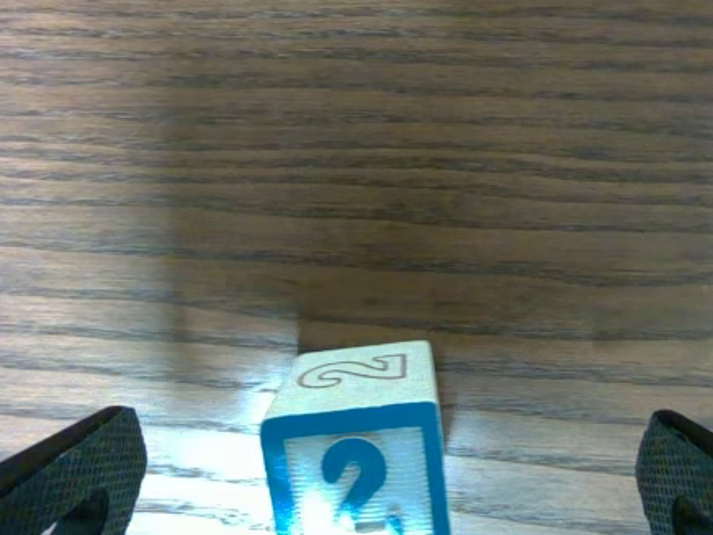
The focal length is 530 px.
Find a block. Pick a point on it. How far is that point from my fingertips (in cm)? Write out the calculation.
Where the fingertips would meet: at (380, 437), depth ≈ 9.5 cm
Block: at (352, 426), depth ≈ 8.5 cm
Ahead = object depth - fingertip depth = 8.5 - 9.5 = -1.0 cm
Right of the fingertips ≈ -0.4 cm
Down from the fingertips ≈ -0.6 cm
Total distance = √(ahead² + right² + down²) = √((-1.0)² + (-0.4)² + (-0.6)²) = 1.2 cm
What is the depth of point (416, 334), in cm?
11.4
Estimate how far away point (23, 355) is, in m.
0.119
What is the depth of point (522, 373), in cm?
11.5
